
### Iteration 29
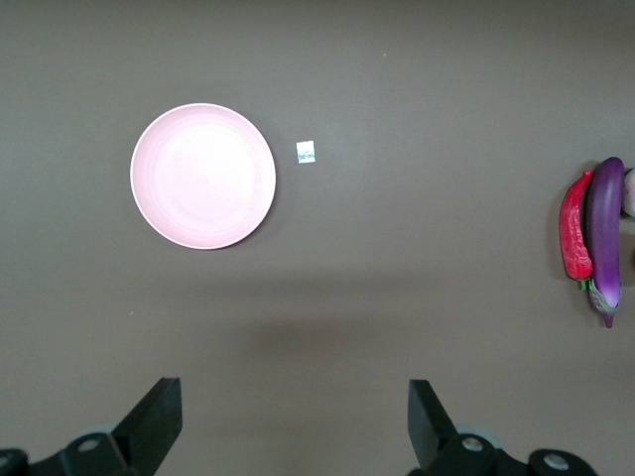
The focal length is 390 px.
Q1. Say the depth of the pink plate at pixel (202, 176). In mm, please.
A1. 543 millimetres


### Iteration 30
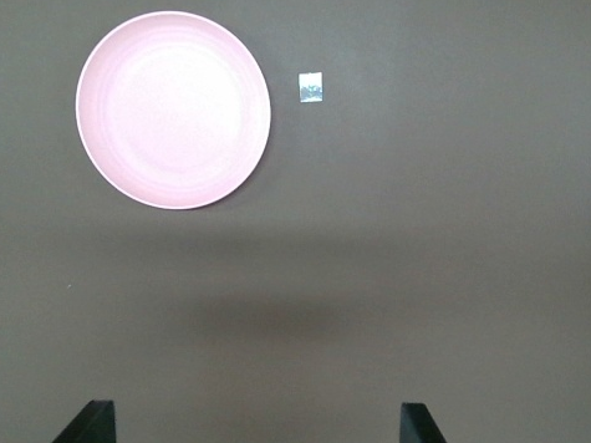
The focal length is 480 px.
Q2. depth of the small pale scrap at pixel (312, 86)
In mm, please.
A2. 518 millimetres

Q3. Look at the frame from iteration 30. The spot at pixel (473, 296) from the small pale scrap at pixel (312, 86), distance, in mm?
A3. 302 millimetres


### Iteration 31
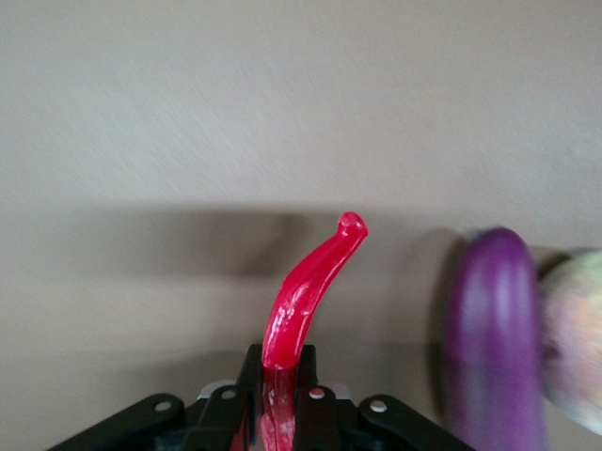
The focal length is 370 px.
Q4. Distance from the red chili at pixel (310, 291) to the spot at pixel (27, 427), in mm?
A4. 133 millimetres


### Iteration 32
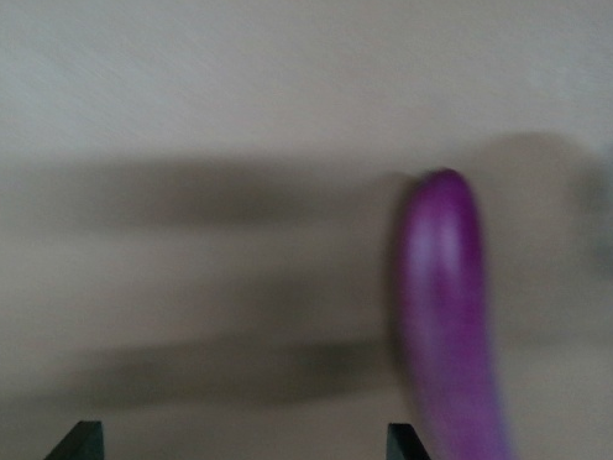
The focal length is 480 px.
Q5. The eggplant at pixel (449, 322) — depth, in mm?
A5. 198 millimetres

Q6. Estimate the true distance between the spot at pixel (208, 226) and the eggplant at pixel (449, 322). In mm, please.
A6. 107 millimetres

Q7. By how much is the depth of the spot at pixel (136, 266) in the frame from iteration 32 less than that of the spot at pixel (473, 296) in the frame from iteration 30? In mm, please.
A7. 365 millimetres

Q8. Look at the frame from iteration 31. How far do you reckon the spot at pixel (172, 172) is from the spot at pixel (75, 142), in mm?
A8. 38 millimetres


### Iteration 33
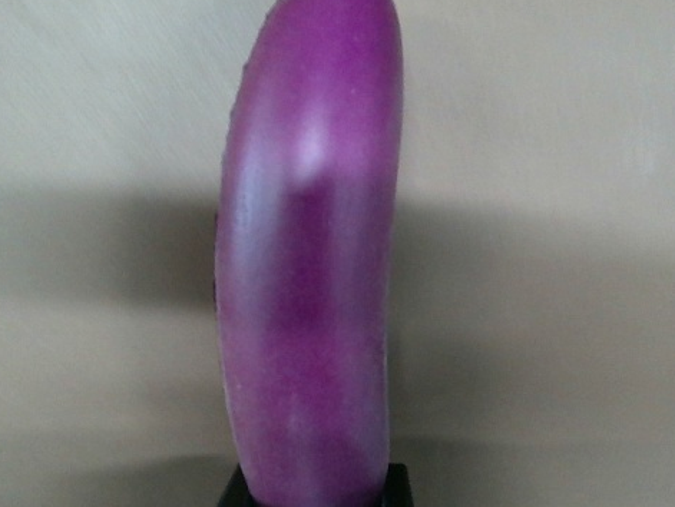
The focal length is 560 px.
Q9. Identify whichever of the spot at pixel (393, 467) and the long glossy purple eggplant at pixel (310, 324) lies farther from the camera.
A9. the spot at pixel (393, 467)

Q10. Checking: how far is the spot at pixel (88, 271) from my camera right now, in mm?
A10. 145 millimetres

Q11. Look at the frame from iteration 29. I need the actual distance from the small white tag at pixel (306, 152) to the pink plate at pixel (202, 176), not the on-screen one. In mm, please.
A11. 150 millimetres

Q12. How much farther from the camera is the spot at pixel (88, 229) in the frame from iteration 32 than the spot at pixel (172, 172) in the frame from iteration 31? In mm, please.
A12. 38 millimetres

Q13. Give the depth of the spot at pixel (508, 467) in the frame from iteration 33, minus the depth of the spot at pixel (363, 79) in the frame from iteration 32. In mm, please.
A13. -27 millimetres

